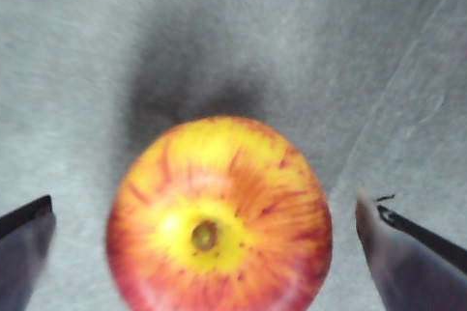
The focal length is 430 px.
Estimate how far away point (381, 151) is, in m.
0.18
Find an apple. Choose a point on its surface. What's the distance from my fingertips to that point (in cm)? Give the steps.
Where the fingertips would meet: pixel (209, 208), depth ≈ 13.4 cm
Apple: pixel (218, 232), depth ≈ 12.2 cm
Ahead = object depth − fingertip depth = 12.2 − 13.4 = -1.2 cm
Right of the fingertips ≈ 0.2 cm
Down from the fingertips ≈ 0.4 cm
Distance = √(ahead² + right² + down²) = √((-1.2)² + 0.2² + 0.4²) = 1.3 cm
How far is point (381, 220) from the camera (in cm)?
11.8
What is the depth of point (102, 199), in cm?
18.3
